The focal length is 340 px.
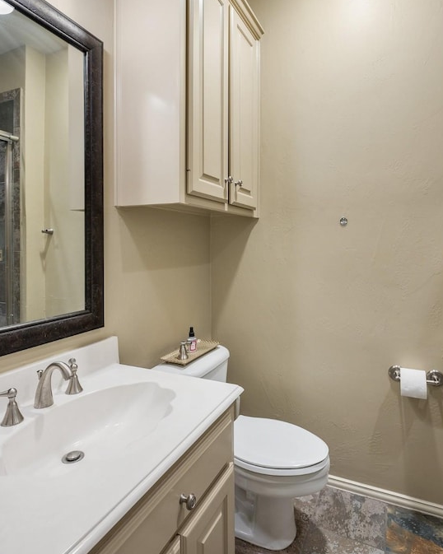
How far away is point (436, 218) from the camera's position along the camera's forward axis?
150 cm

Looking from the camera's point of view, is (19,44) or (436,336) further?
(436,336)

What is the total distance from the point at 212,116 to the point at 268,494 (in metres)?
1.49

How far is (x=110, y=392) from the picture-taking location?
3.50 ft

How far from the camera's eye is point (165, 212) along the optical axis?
1601mm

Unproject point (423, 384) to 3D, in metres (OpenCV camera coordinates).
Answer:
(0.89, 0.47, 1.49)

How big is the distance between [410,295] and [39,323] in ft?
4.99

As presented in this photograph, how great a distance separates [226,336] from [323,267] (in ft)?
2.27

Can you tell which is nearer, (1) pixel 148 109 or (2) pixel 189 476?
(2) pixel 189 476

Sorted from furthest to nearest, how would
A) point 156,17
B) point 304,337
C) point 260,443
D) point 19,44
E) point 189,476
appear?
point 304,337
point 260,443
point 156,17
point 19,44
point 189,476

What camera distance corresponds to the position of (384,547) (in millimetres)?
1419

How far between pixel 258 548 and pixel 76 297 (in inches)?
49.9

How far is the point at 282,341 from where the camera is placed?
1866 mm

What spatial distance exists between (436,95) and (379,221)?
1.93ft

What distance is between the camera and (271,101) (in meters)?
1.82

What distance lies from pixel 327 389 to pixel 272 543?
27.9 inches

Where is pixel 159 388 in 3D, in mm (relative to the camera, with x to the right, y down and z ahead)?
(-191, 346, 1068)

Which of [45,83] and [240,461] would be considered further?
[240,461]

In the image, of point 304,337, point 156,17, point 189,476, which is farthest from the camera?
point 304,337

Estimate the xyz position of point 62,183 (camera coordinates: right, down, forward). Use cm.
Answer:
(-52, -30, 111)

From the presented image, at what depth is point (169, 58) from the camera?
1.17 metres

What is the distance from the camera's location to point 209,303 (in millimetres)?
2039

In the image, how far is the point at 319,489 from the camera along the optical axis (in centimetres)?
134
